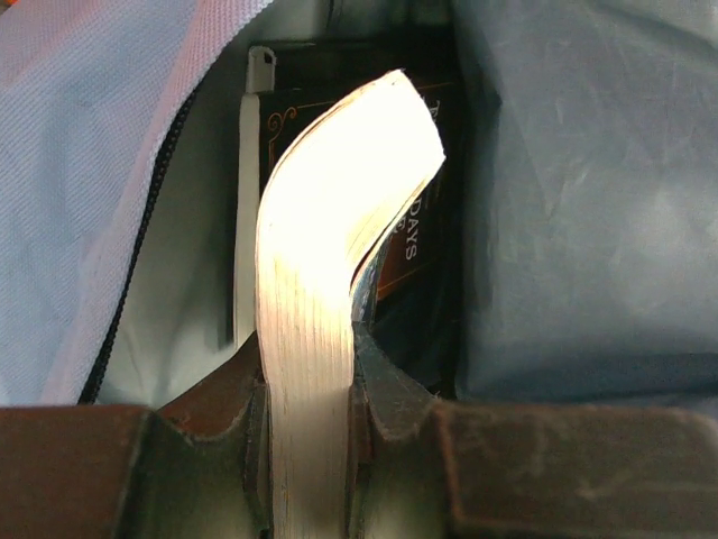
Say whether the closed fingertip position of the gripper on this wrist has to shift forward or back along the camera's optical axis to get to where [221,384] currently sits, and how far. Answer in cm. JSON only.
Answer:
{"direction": "back", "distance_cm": 5.8}

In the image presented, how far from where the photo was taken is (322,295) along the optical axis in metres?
0.101

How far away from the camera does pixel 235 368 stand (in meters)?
0.101

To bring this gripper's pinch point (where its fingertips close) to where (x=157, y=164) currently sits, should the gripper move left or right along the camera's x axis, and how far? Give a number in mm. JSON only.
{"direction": "left", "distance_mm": 25}

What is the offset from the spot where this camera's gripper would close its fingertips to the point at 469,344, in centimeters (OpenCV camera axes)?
(7.8, 2.4, 13.4)

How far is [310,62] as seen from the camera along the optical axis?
21.0 centimetres

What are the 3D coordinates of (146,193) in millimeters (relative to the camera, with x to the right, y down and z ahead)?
(-43, -15, 95)

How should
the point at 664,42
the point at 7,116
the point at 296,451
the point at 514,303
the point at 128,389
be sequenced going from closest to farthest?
the point at 296,451 → the point at 7,116 → the point at 664,42 → the point at 128,389 → the point at 514,303

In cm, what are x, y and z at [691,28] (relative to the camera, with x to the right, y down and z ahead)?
(11.2, -8.1, 17.3)

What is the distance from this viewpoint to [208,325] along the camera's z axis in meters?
0.241

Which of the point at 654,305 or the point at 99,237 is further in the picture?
the point at 654,305

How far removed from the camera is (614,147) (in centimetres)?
19.6

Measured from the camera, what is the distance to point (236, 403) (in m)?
0.082

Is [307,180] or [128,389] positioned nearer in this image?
[307,180]

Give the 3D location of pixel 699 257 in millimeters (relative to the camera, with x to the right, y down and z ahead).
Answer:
(135, -5, 204)

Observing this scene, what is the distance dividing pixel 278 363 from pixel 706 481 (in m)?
0.077

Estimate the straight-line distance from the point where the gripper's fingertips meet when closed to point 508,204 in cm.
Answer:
12.2

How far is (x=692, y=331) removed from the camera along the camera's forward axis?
217mm

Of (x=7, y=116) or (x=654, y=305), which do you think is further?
(x=654, y=305)

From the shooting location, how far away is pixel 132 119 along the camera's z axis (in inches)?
4.77

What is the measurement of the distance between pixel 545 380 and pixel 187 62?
23.8 centimetres

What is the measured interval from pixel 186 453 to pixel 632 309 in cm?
21.9

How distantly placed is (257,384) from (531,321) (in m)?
0.182

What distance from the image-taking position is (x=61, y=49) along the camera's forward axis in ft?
0.381

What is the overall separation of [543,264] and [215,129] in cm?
15.6

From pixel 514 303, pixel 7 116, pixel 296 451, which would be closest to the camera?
pixel 296 451

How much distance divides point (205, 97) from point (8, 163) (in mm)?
82
